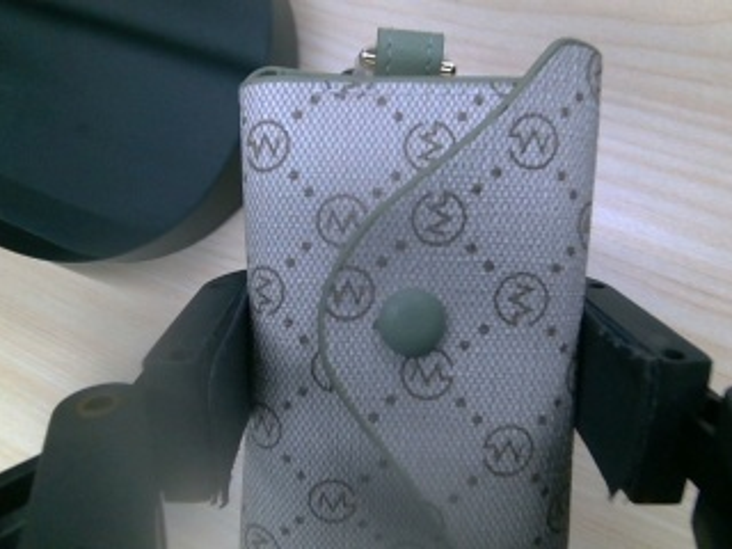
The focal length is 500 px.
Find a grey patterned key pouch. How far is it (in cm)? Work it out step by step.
Position in the image: (419, 170)
Edges: (250, 290), (584, 290)
Apparent span = 584 - 250 = 334 px
Physical span ~ 5.4 cm
Depth = focal length * physical span / apparent span = 500 * 5.4 / 334 = 8.1 cm
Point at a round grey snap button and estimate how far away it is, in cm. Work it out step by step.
Position in the image: (412, 325)
Edges: (397, 350), (427, 290)
Apparent span = sqrt((427 - 397)**2 + (350 - 290)**2) = 67 px
Physical span ~ 1.0 cm
Depth = focal length * physical span / apparent span = 500 * 1.0 / 67 = 7.5 cm
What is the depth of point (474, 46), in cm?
17.4
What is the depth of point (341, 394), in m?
0.081
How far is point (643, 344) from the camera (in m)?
0.070
